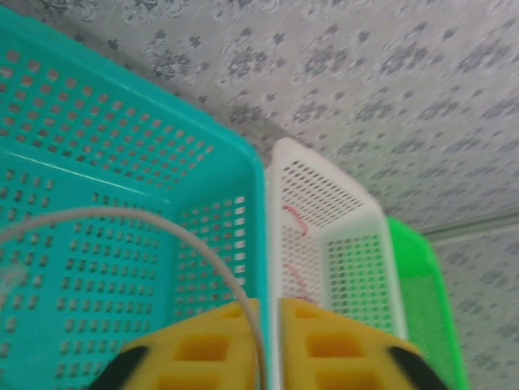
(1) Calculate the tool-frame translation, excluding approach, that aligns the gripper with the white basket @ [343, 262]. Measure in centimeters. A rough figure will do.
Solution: right by 12 and down by 23
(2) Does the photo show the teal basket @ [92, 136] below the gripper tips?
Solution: no
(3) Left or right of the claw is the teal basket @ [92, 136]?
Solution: left
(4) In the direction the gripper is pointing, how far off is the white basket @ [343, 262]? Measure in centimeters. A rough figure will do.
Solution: 33
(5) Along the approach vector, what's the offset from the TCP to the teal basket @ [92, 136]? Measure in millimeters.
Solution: 176
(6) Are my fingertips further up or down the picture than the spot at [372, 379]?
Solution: up
